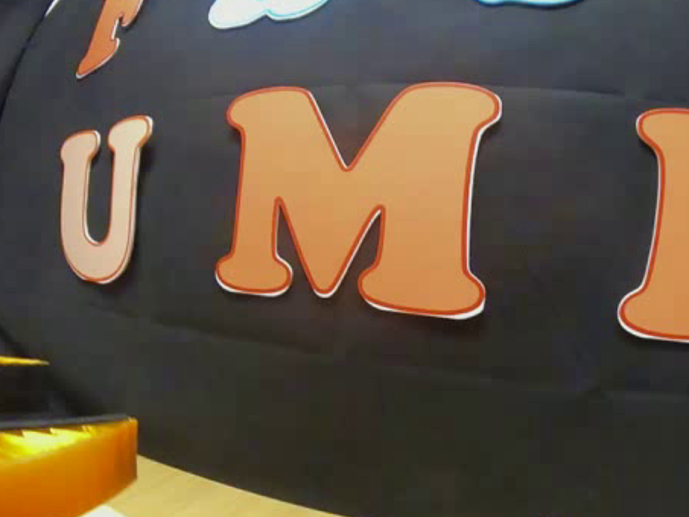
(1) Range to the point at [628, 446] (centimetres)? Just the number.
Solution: 47.9
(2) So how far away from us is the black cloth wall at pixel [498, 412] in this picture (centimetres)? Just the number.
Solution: 53.8
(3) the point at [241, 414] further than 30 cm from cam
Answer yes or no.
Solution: yes
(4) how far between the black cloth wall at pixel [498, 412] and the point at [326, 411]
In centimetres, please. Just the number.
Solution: 23.0
